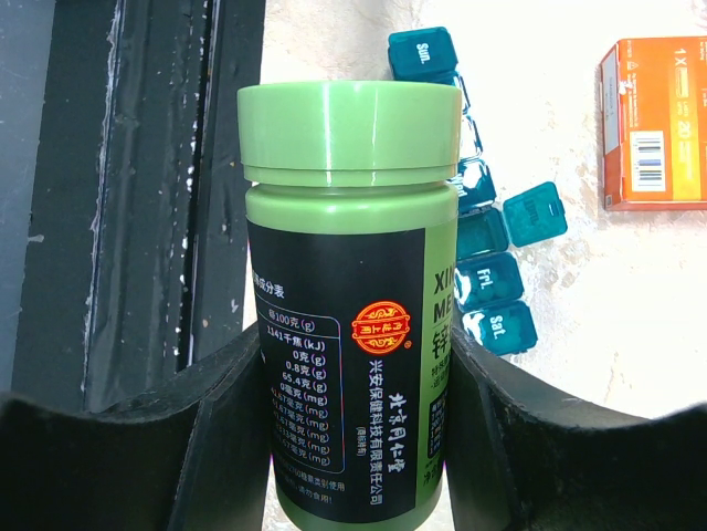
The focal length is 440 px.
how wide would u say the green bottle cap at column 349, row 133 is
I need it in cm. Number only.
1.8
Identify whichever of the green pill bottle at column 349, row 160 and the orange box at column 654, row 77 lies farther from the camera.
orange box
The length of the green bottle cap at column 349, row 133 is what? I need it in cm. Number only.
4.4
